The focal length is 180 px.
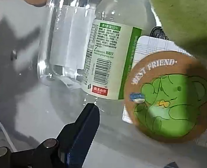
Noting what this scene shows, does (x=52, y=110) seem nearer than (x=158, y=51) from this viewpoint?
No

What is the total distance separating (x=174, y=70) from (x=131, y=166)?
0.206 m

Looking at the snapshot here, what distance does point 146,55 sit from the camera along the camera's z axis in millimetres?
191

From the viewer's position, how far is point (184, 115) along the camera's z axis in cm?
17.5

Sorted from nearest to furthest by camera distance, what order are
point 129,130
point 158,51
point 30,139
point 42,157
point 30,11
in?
point 42,157 → point 158,51 → point 129,130 → point 30,11 → point 30,139

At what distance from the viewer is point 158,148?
0.269 m

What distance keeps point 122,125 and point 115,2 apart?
0.606 ft

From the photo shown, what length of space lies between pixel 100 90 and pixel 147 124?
0.220ft

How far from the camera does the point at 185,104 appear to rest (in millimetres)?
173

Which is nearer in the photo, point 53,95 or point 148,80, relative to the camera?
point 148,80

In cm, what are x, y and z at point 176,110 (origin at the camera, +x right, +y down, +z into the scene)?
(7.5, 2.9, 17.8)

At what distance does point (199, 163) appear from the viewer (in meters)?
0.243

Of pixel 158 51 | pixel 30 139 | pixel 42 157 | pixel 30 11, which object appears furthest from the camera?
pixel 30 139

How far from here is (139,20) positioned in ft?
0.649

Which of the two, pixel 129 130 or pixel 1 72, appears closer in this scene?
pixel 129 130

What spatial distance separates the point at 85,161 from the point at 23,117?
7.03 inches

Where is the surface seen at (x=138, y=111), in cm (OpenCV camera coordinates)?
(3.9, 3.1, 20.0)

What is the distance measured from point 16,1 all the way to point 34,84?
0.631ft

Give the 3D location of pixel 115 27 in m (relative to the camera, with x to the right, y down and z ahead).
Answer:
(0.013, -0.063, 0.196)

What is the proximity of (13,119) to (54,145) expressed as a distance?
16.05 inches

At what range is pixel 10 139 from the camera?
460mm

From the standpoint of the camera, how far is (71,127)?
0.322ft

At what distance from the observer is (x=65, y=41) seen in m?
0.253
